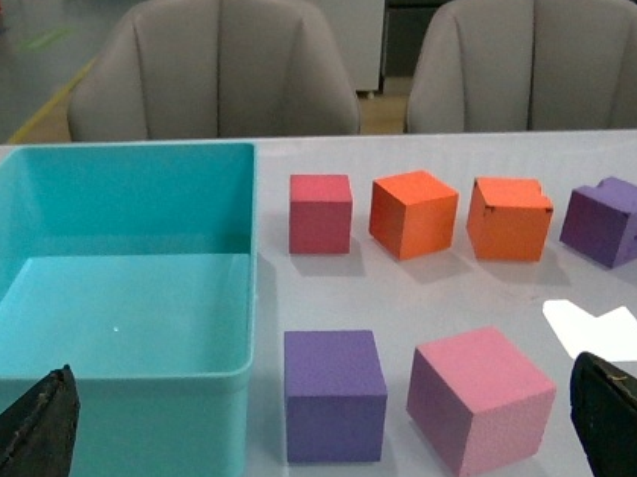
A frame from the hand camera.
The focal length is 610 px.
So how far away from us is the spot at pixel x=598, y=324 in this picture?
20.6 in
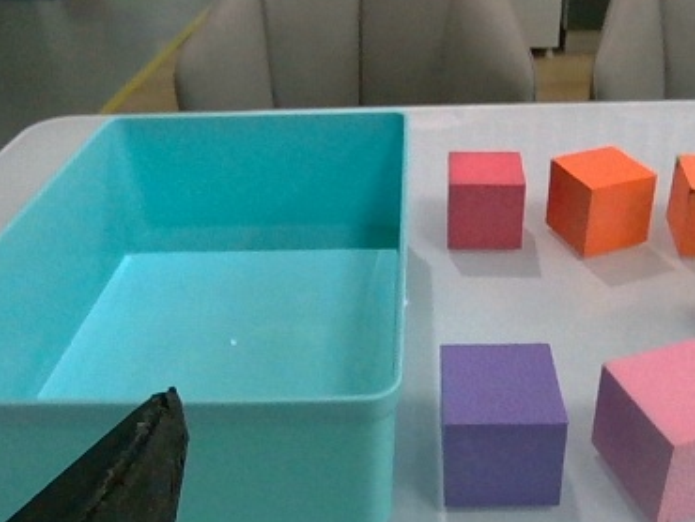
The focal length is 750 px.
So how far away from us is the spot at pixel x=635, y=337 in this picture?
19.4 in
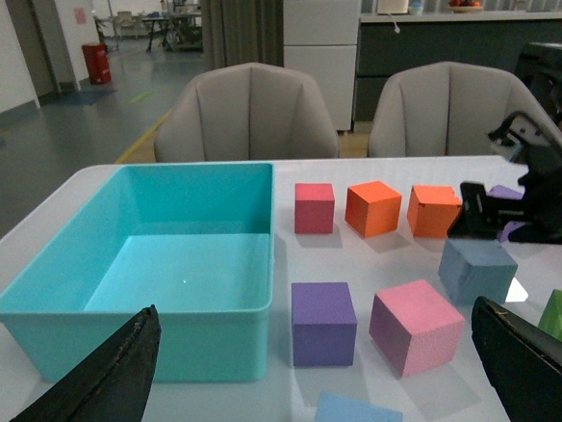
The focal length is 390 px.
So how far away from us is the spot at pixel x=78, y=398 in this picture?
2.6 in
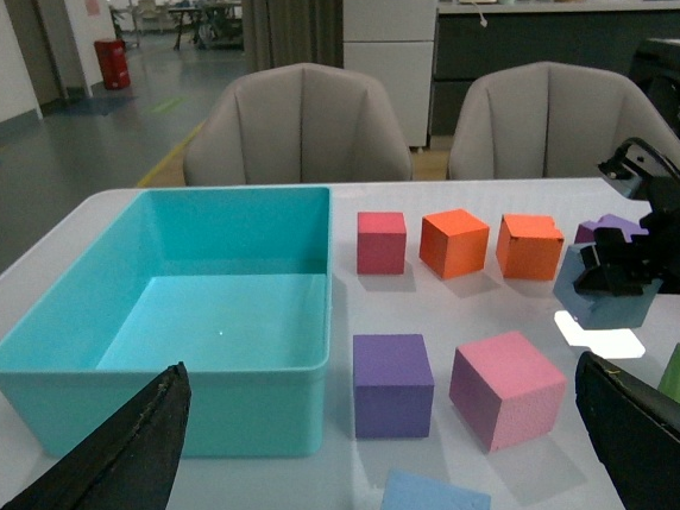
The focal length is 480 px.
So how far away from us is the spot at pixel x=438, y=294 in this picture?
22.1 in
